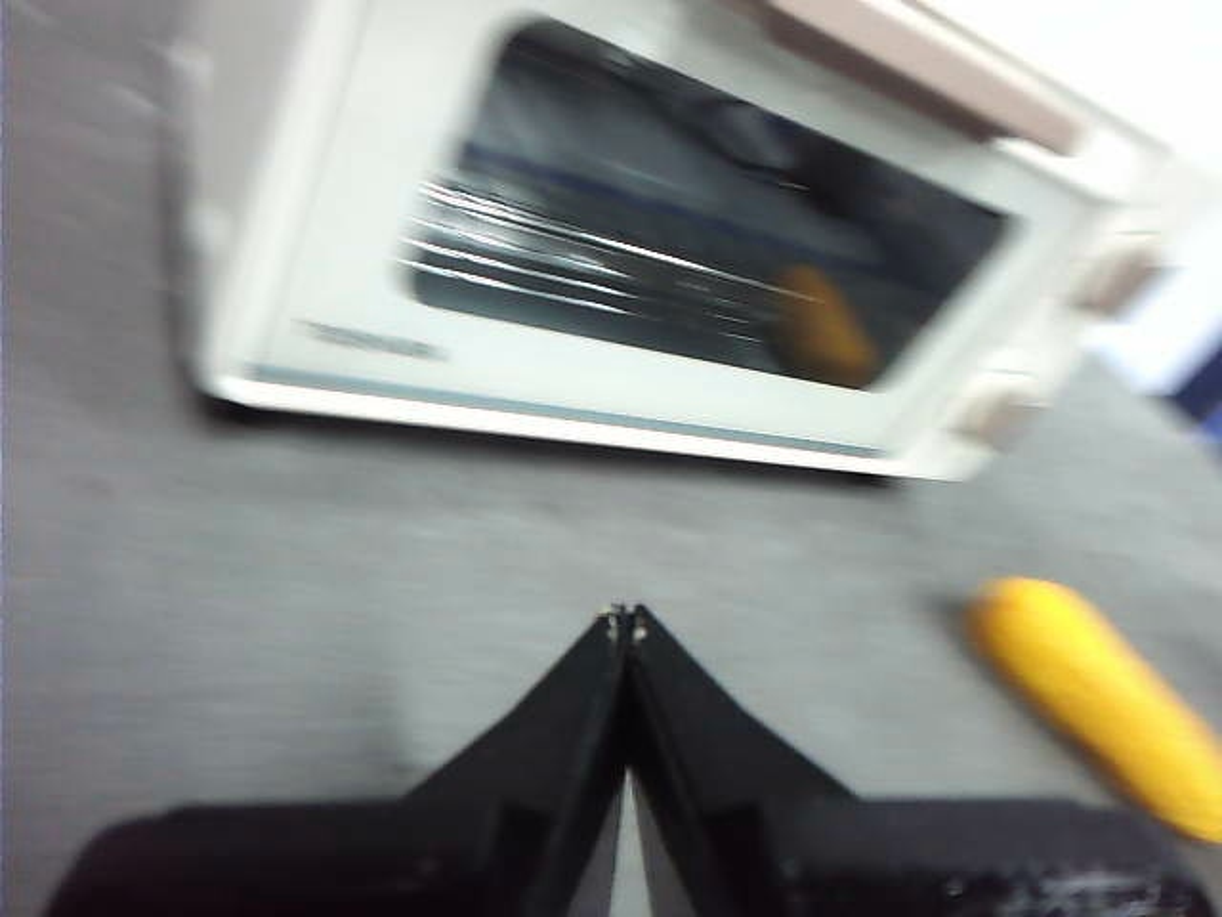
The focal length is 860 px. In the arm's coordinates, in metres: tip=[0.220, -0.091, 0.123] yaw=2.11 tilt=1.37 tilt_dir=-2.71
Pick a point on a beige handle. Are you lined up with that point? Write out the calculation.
Beige handle: at (884, 42)
Where the gripper would land if lowered straight down: below the picture
Offset right in the picture ≈ 0.026 m
Offset up in the picture ≈ 0.142 m
Picture right, in the arm's axes = (cos(yaw), sin(yaw)) = (cos(2.11), sin(2.11)) = (-0.513, 0.858)
Picture up, in the arm's axes = (-sin(yaw), cos(yaw)) = (-0.858, -0.513)
Move = offset right * picture right + offset up * picture up = 0.026 * (-0.513, 0.858) + 0.142 * (-0.858, -0.513) = (-0.135, -0.051) m
New position = tip + move = (0.220, -0.091) + (-0.135, -0.051) = (0.085, -0.142) m
Distance to move = sqrt((-0.135)^2 + (-0.051)^2) = 0.144 m
Lined up (within 0.02 m)? 0.144 >= 0.02, so no
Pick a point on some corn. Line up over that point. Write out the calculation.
Corn: at (1037, 629)
Where the gripper would land if lowered straight down: below the picture
Offset right in the picture ≈ 0.237 m
Offset up in the picture ≈ 0.187 m
Picture right, in the arm's axes = (cos(yaw), sin(yaw)) = (cos(2.11), sin(2.11)) = (-0.513, 0.858)
Picture up, in the arm's axes = (-sin(yaw), cos(yaw)) = (-0.858, -0.513)
Move = offset right * picture right + offset up * picture up = 0.237 * (-0.513, 0.858) + 0.187 * (-0.858, -0.513) = (-0.282, 0.107) m
New position = tip + move = (0.220, -0.091) + (-0.282, 0.107) = (-0.062, 0.016) m
Distance to move = sqrt((-0.282)^2 + 0.107^2) = 0.302 m
Lined up before moving (within 0.02 m)? 0.302 >= 0.02, so no
